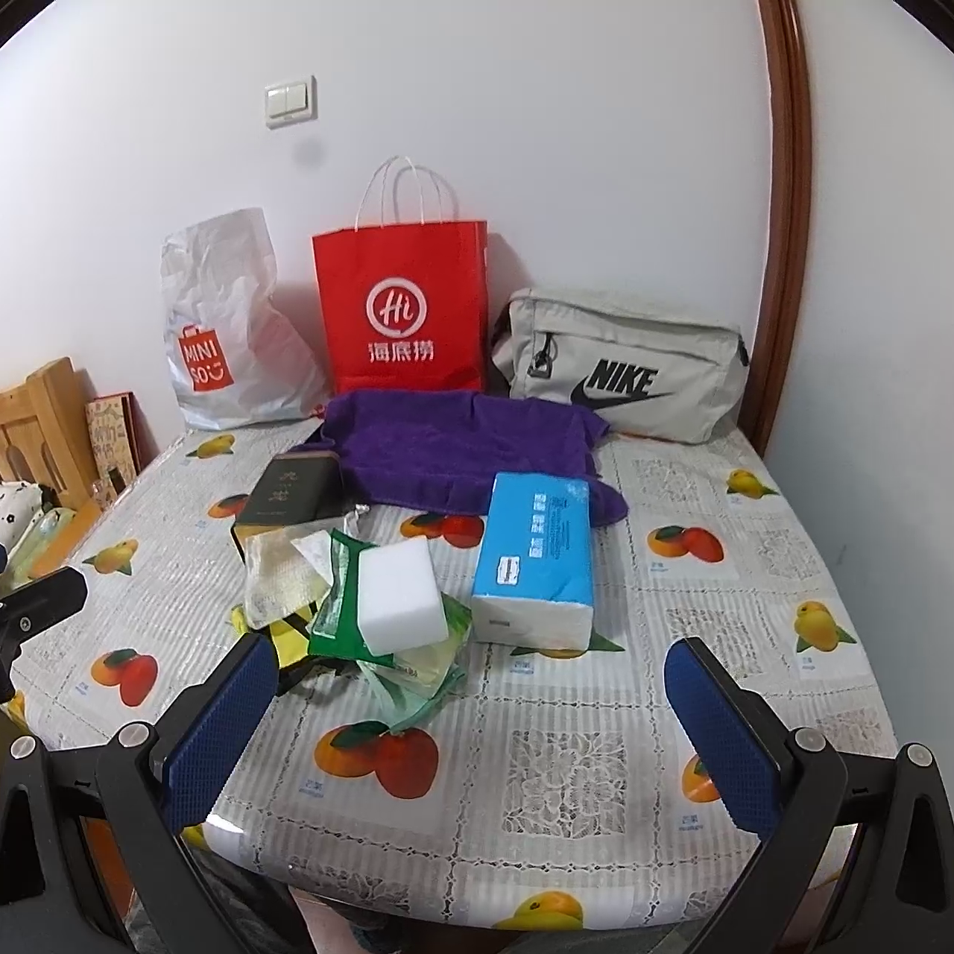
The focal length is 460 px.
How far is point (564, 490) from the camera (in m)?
0.405
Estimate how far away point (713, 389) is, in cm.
56.1
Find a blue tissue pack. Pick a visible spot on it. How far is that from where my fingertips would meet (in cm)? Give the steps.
Where the fingertips would meet: at (476, 632), depth ≈ 12.9 cm
Blue tissue pack: at (531, 593), depth ≈ 31.3 cm
Ahead = object depth - fingertip depth = 31.3 - 12.9 = 18.4 cm
Right of the fingertips ≈ 4.0 cm
Down from the fingertips ≈ 2.4 cm
Total distance = √(ahead² + right² + down²) = √(18.4² + 4.0² + 2.4²) = 19.0 cm
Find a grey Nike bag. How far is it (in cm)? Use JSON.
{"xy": [659, 375], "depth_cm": 56.2}
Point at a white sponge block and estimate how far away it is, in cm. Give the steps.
Location: (402, 613)
Opposite edges: (357, 606), (437, 587)
Size in the image = √((437 - 357)² + (606 - 587)²) = 82 px
Real size ≈ 5.0 cm
Distance = focal length × real size / size in the image = 460 × 5.0 / 82 = 28.0 cm
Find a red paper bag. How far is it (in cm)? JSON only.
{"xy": [402, 294], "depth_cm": 57.4}
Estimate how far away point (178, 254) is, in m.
0.449
